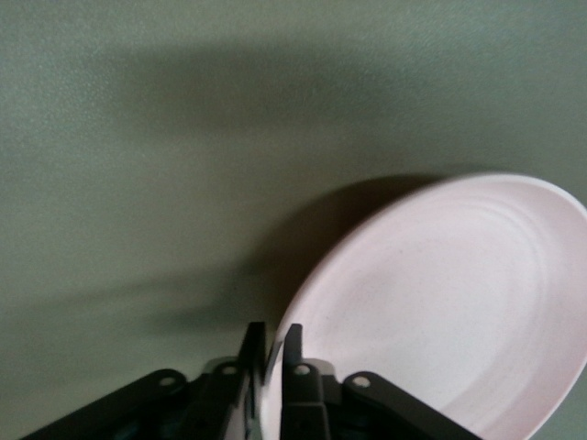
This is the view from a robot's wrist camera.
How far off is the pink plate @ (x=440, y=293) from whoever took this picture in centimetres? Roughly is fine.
roughly 19 cm
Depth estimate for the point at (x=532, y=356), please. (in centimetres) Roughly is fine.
roughly 21 cm
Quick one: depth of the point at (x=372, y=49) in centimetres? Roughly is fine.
roughly 14 cm
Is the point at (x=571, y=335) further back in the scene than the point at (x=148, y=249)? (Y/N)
Y
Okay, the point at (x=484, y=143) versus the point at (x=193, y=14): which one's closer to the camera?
the point at (x=193, y=14)
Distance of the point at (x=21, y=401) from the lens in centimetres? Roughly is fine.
roughly 16 cm
